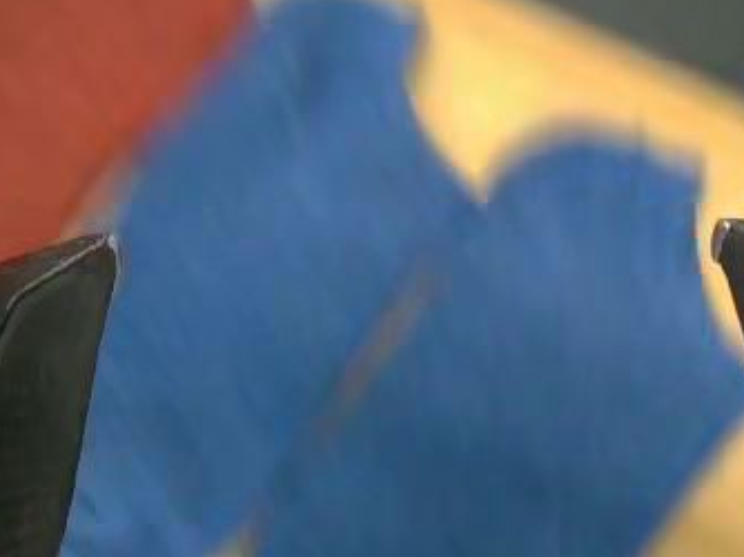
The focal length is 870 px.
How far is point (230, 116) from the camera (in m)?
0.240
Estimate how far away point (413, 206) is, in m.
0.238
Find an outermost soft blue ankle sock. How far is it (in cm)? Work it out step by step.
Location: (457, 533)
Edge pixels: (381, 373), (640, 550)
Span in the image = √((640 - 381)² + (550 - 373)²) = 314 px
Actual span ≈ 7.8 cm
Depth = focal length × actual span / span in the image = 870 × 7.8 / 314 = 21.6 cm
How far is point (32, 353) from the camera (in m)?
0.076
